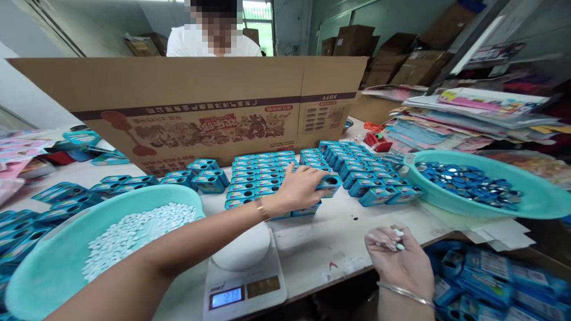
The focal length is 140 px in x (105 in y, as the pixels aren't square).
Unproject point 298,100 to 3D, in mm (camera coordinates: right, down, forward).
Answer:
(68, -304, 530)

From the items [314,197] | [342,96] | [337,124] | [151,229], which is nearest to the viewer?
[314,197]

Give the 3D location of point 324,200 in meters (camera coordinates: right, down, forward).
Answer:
(0.159, 0.189, 0.506)

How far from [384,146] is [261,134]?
59.2 cm

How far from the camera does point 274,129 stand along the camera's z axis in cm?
59.7

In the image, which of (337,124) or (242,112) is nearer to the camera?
(242,112)

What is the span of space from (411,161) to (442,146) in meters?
0.25

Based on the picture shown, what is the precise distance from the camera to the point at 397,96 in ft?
2.87

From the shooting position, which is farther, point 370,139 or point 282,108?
point 370,139

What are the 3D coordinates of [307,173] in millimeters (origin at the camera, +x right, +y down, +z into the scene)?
(54, 34, 283)

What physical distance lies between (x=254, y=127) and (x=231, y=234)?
480 millimetres

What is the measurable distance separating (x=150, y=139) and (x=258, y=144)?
390mm

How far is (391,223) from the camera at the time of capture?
43.5cm

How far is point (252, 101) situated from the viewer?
1.592ft

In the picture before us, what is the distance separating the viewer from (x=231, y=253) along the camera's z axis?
1.102ft

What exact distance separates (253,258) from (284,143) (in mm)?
549

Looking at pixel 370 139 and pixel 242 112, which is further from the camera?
pixel 370 139

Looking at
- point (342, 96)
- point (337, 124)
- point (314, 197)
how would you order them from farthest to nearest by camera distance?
point (337, 124) → point (342, 96) → point (314, 197)

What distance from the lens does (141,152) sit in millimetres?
529

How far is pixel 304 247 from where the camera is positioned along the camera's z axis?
0.37 meters

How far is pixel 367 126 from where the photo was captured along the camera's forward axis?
1.04 metres

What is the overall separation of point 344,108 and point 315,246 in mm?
690

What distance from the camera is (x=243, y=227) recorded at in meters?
0.23
